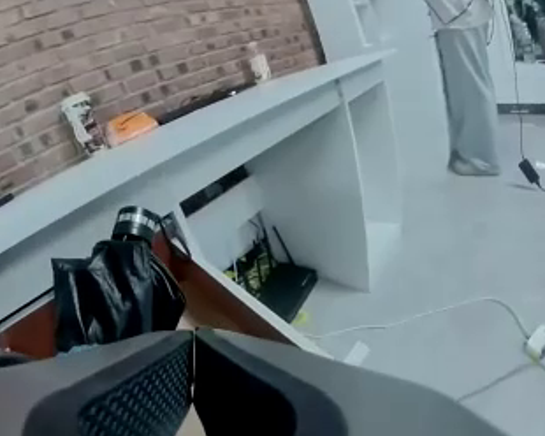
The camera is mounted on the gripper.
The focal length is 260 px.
- range to the surface at (x=315, y=236): 95.9 centimeters
- depth at the surface at (x=424, y=199): 128.0 centimeters
- less depth (the surface at (x=27, y=29) vs the surface at (x=345, y=278)): the surface at (x=27, y=29)
- d(the surface at (x=424, y=199), the surface at (x=27, y=29)): 171.3 centimeters
